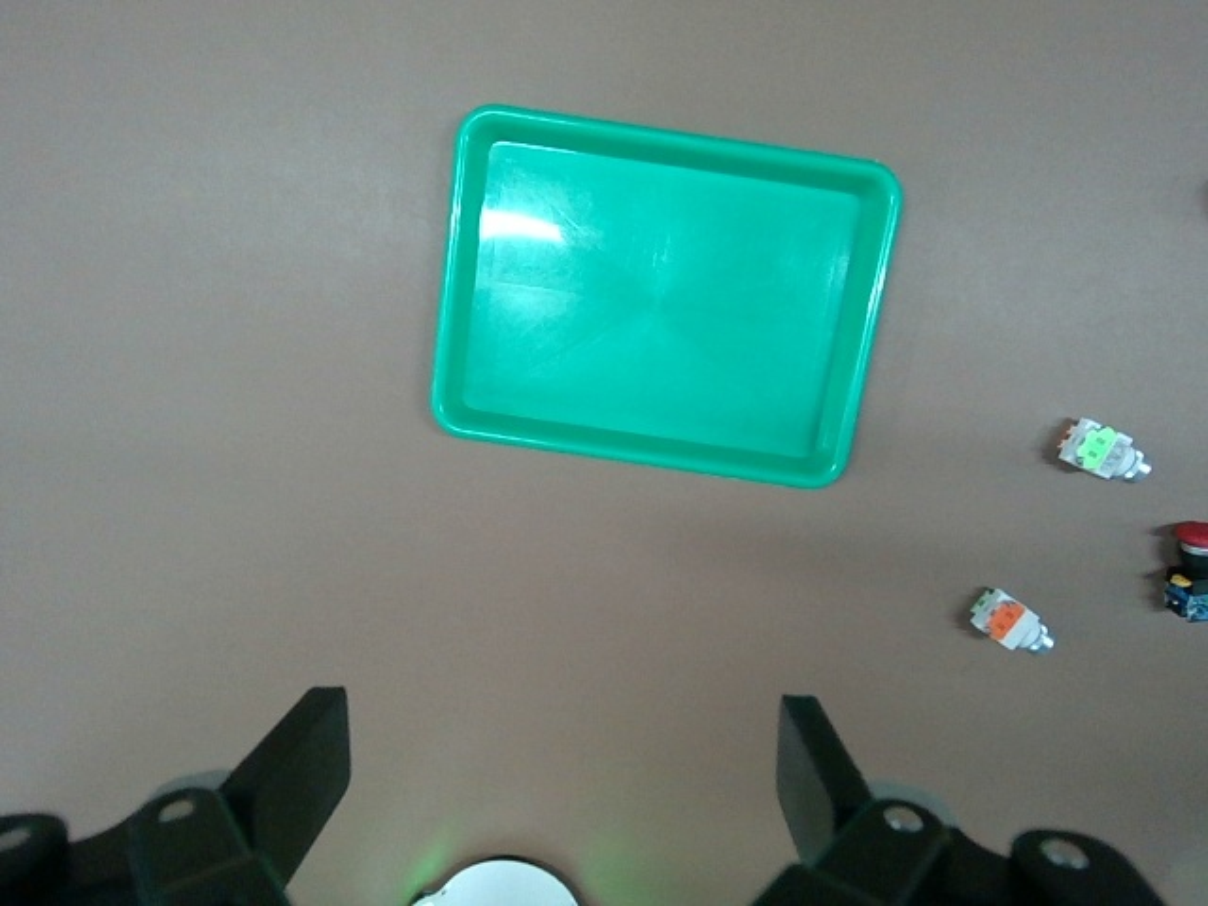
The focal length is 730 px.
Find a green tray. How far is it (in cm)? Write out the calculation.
Pixel: (661, 301)
Edge pixels: (446, 266), (873, 329)
Size in pixels = sqrt((873 - 446)^2 + (329 - 266)^2) = 432 px
Real size ≈ 33.3 cm
Depth = focal length * real size / size in pixels = 730 * 33.3 / 432 = 56.3 cm
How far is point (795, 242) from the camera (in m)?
0.57
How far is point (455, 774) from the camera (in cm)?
67.9
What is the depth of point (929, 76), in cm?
54.8
